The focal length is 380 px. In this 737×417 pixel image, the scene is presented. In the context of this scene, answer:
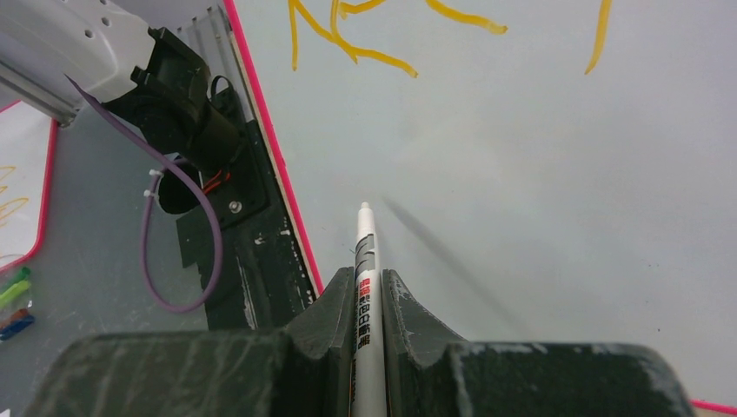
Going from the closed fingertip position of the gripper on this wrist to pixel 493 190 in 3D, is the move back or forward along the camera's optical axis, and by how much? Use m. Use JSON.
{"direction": "forward", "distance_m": 0.053}

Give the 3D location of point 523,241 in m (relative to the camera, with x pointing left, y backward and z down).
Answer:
(-0.083, -0.213, 0.016)

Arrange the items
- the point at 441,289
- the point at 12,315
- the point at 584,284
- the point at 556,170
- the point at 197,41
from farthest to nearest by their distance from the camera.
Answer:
the point at 197,41, the point at 12,315, the point at 441,289, the point at 584,284, the point at 556,170

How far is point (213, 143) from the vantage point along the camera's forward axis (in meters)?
0.406

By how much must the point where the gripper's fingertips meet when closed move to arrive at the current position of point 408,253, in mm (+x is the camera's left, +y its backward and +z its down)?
(-23, -99, 0)

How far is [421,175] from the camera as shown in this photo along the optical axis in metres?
0.211

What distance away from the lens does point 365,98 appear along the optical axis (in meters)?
0.197

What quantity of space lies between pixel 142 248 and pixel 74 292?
0.109 metres

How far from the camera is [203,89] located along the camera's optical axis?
370 mm

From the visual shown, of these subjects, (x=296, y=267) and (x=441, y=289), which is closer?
(x=441, y=289)

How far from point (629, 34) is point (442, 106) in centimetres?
7.9

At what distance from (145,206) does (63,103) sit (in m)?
0.296

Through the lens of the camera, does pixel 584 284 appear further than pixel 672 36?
Yes

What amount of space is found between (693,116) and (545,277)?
107mm

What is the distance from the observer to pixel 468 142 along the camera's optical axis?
0.191 metres

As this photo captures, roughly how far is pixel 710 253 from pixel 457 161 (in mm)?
130

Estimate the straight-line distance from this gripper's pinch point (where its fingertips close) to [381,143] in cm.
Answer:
8.9

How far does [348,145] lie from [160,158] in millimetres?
258

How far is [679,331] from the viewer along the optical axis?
20.9cm

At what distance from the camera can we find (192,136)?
0.374m

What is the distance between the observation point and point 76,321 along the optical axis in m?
0.434

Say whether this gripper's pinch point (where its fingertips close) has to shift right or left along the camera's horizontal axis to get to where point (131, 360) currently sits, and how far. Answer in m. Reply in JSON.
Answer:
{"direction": "left", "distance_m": 0.019}

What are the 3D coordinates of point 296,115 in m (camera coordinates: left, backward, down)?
(0.046, -0.217, -0.057)

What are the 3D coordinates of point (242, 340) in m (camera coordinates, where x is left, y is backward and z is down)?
(0.012, -0.034, 0.011)

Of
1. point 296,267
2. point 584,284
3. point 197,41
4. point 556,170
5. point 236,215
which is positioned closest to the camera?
point 556,170

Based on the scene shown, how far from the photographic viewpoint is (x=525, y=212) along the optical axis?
0.663 ft
